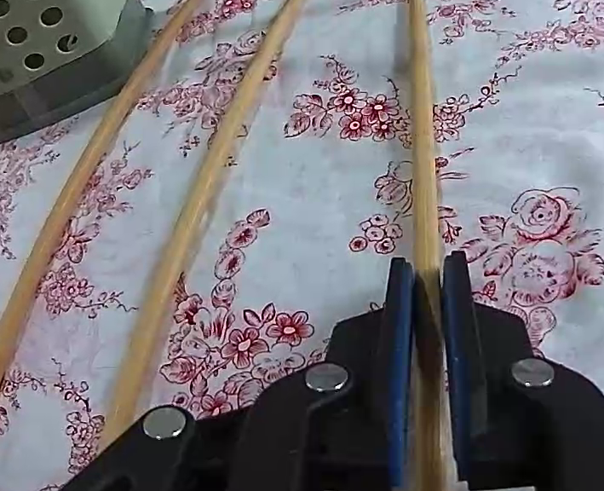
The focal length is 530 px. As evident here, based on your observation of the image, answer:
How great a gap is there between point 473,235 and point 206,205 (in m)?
0.082

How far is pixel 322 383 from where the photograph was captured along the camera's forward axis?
3.31 inches

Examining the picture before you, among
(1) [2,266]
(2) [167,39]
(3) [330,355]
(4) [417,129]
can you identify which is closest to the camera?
(3) [330,355]

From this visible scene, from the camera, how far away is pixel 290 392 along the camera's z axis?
0.083m

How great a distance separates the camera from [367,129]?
16.4cm

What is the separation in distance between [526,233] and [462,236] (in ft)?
0.056

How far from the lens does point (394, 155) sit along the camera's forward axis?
0.508 ft

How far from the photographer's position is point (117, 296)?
0.520 ft

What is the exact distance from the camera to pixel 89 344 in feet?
0.499

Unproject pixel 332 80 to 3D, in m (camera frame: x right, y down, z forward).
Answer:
(0.010, -0.058, 0.180)

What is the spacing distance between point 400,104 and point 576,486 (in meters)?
0.135

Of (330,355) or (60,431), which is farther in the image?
(60,431)

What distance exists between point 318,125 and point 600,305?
4.09 inches

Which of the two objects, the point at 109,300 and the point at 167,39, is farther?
the point at 167,39

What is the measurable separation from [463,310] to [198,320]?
0.253ft

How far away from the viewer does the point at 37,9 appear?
0.570ft

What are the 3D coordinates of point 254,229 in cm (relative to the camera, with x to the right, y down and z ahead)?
(-1.4, -0.4, 15.6)

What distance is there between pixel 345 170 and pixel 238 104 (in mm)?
52

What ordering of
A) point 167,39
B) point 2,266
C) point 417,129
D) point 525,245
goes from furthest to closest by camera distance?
point 167,39 > point 2,266 > point 417,129 > point 525,245

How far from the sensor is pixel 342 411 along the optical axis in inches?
3.24

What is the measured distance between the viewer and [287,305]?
0.460ft

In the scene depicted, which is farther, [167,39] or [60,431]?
[167,39]

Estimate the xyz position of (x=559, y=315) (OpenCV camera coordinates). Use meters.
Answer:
(0.061, 0.019, 0.116)
